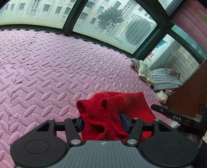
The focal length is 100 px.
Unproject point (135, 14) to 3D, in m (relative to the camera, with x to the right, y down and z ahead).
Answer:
(0.212, -0.514, 0.470)

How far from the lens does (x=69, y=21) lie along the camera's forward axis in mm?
371

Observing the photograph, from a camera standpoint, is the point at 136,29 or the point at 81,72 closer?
the point at 81,72

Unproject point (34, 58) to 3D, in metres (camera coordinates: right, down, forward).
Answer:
(-0.209, -0.097, 0.220)

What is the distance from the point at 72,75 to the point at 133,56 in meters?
0.666

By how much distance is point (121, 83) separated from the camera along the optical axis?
37.4 centimetres

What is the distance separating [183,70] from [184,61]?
0.378 ft

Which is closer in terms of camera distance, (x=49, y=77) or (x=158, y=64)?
(x=49, y=77)

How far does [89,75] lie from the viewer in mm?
306

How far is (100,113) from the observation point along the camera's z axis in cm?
14.0

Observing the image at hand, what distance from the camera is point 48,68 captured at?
0.232 meters

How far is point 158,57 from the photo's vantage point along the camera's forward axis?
86.1cm

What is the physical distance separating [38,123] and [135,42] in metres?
0.813

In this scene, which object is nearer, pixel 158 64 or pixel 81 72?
pixel 81 72

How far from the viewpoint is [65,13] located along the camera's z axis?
13.82 inches

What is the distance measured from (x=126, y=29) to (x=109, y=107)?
64.2cm

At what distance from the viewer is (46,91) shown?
18.9cm
